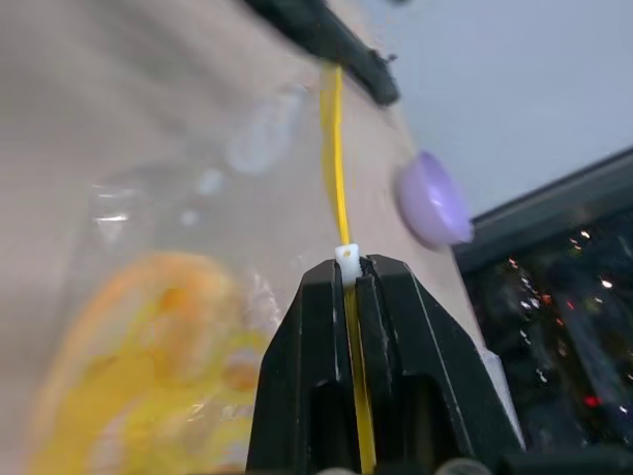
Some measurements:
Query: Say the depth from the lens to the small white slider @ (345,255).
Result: Around 9.1 centimeters.
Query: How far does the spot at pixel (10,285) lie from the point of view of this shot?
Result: Around 16.4 centimeters.
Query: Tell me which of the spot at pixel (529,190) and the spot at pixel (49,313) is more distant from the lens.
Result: The spot at pixel (529,190).
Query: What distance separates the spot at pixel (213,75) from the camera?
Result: Around 32.5 centimeters.
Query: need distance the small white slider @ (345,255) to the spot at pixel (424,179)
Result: Around 43.4 centimeters.
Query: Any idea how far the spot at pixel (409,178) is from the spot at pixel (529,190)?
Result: Around 39.3 centimeters.
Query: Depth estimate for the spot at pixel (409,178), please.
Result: Around 49.9 centimeters.
